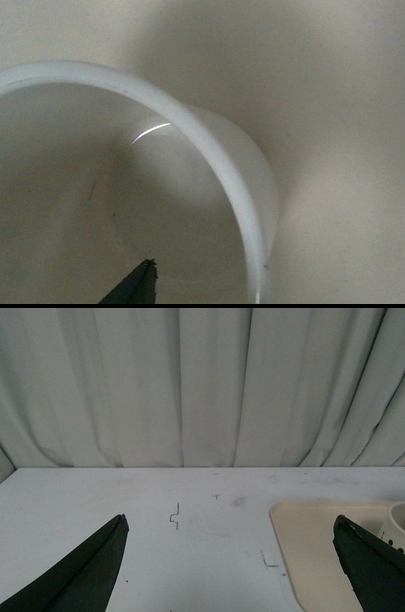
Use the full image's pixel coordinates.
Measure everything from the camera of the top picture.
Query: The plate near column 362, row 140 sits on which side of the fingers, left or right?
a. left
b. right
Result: b
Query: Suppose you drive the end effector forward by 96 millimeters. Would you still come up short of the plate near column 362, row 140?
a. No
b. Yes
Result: a
